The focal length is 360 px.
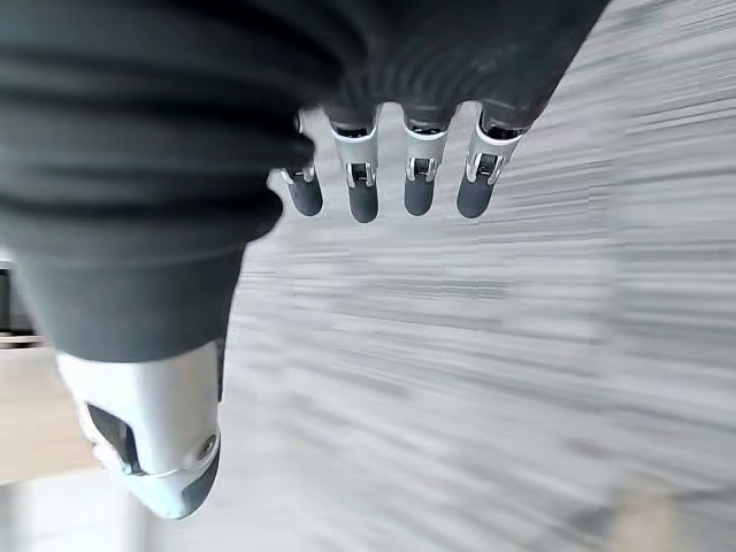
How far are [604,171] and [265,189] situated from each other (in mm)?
685

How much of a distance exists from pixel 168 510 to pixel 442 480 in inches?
27.40

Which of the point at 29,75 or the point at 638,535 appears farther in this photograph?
the point at 638,535

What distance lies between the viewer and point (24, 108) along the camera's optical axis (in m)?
0.040

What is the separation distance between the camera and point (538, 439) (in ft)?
2.022

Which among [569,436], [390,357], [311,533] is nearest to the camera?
[569,436]

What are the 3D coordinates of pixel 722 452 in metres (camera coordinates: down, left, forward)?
(0.208, -0.492, 0.468)

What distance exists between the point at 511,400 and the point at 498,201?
14.36 inches

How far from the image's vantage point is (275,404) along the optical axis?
110.8cm

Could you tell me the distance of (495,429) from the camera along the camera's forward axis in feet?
2.186

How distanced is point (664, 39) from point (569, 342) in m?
0.478

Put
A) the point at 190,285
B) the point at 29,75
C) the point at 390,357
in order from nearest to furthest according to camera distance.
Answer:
the point at 29,75, the point at 190,285, the point at 390,357

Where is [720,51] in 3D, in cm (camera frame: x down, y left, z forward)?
(-34.2, -51.7, 48.6)

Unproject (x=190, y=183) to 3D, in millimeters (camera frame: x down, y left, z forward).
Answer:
(-16, 22, 50)

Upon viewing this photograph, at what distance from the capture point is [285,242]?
1103 mm

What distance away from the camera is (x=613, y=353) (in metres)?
0.554

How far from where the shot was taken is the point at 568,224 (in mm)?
601

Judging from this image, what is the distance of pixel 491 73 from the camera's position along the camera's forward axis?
0.204ft

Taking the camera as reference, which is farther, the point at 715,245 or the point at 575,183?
the point at 575,183

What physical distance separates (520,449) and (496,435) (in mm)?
44

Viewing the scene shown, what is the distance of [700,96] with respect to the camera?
1.649ft

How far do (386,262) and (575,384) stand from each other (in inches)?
17.25

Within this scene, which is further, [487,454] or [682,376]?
[487,454]
